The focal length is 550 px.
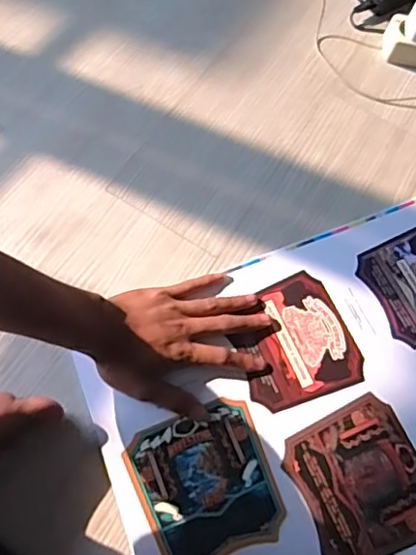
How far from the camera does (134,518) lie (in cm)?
51.5

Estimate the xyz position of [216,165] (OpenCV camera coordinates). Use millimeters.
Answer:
(10, -140, 676)

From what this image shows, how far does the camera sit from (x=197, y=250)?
0.634 metres

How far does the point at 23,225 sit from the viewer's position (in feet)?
2.061

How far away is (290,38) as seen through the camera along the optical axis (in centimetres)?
76.7

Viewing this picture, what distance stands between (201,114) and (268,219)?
0.563ft

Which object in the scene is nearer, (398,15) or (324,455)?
(324,455)

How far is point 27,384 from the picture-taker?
56.5 centimetres

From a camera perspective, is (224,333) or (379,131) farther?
(379,131)

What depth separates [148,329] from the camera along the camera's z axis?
0.552m

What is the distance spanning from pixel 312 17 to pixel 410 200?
0.324 m

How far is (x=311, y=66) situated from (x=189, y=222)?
1.014 feet

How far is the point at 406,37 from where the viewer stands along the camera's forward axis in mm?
741

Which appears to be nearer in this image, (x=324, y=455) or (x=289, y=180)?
(x=324, y=455)

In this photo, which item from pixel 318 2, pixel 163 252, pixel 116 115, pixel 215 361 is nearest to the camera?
pixel 215 361

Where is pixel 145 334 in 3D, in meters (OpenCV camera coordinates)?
(-0.061, 0.052, 0.550)

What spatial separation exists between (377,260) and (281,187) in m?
0.140

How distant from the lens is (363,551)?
21.08 inches

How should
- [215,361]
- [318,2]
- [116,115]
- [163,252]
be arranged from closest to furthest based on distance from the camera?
1. [215,361]
2. [163,252]
3. [116,115]
4. [318,2]

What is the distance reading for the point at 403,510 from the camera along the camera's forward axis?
55.3 cm

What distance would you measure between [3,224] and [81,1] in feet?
1.249

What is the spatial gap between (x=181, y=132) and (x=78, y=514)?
0.436m

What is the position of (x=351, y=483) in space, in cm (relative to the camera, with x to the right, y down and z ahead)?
(13.1, 18.5, 55.6)
